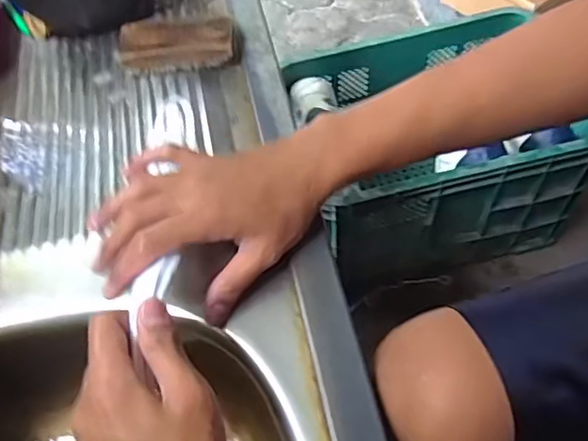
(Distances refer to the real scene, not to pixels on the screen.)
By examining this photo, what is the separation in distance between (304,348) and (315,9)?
1546 mm

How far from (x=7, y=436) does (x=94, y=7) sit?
15.35 inches

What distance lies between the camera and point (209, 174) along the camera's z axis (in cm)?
39.0

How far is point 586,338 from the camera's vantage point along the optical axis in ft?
1.226

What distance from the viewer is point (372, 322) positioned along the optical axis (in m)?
1.066

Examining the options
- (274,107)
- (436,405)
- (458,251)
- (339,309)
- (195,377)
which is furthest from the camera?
(458,251)

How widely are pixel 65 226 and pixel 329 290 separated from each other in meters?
0.213

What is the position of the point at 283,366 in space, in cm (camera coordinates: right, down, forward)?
(-0.8, 9.8, 37.7)

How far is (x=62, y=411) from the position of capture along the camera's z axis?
18.37 inches

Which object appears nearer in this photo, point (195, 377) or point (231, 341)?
point (195, 377)

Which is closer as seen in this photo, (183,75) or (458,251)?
(183,75)

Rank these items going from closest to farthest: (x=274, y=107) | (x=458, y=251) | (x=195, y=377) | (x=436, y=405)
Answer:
(x=195, y=377), (x=436, y=405), (x=274, y=107), (x=458, y=251)

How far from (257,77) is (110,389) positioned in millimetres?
325

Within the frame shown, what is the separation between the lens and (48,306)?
1.348ft

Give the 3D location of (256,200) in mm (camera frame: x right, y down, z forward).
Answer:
(-26, -13, 382)

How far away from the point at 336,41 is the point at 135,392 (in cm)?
151.7

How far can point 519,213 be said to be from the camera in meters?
1.045

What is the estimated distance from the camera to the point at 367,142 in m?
0.392

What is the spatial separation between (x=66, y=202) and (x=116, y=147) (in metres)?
0.072

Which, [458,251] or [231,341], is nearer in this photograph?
[231,341]

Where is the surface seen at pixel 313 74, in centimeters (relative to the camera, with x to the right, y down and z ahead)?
(3.5, -27.7, 110.3)

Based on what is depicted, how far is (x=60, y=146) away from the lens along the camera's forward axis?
0.490m

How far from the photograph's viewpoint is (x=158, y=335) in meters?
0.314
